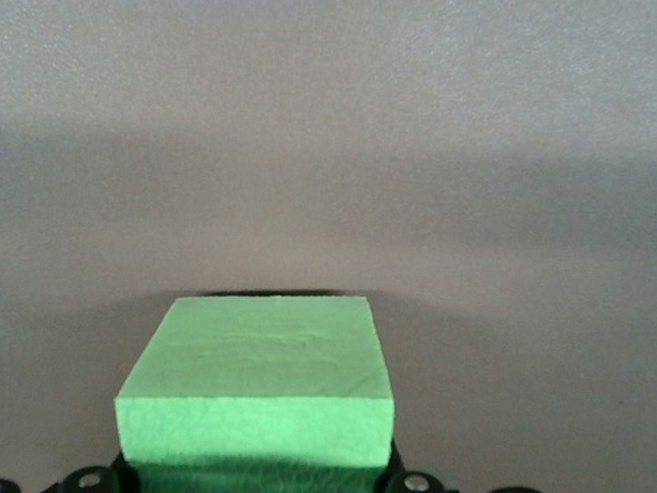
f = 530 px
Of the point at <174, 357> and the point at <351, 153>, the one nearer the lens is the point at <174, 357>.
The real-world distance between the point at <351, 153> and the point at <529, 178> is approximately 5.7cm.
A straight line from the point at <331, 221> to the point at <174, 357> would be 6.6cm long.
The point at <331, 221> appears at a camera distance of 16.9cm.
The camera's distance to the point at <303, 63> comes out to 15.7cm.
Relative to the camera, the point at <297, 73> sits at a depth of 15.8cm.
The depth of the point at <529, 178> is 17.1cm.
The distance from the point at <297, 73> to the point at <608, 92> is 9.6cm.
